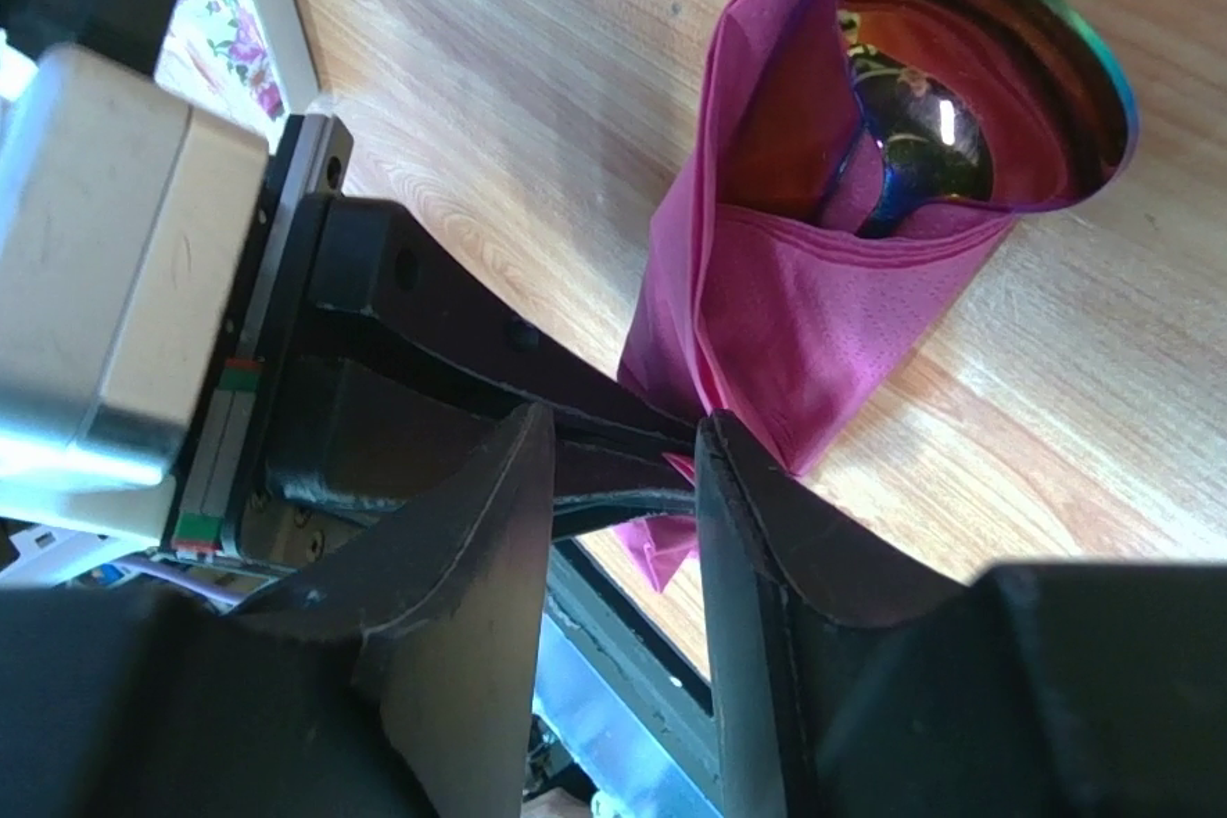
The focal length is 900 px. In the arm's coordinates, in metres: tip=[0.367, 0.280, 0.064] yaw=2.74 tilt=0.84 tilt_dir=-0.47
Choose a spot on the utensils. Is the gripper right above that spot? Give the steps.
Utensils: pixel (915, 132)
Going straight down, the gripper lands at: (759, 315)
Offset right in the picture ≈ 0.018 m
Offset up in the picture ≈ 0.048 m
Picture right, in the arm's axes = (cos(yaw), sin(yaw)) = (cos(2.74), sin(2.74)) = (-0.920, 0.391)
Picture up, in the arm's axes = (-sin(yaw), cos(yaw)) = (-0.391, -0.920)
Move = offset right · picture right + offset up · picture up = 0.018 · (-0.920, 0.391) + 0.048 · (-0.391, -0.920) = (-0.035, -0.037) m
New position = tip + move = (0.367, 0.280) + (-0.035, -0.037) = (0.332, 0.243) m
Length of the move = √((-0.035)² + (-0.037)²) = 0.051 m
Lined up (within 0.02 m)? 0.051 ≥ 0.02, so no
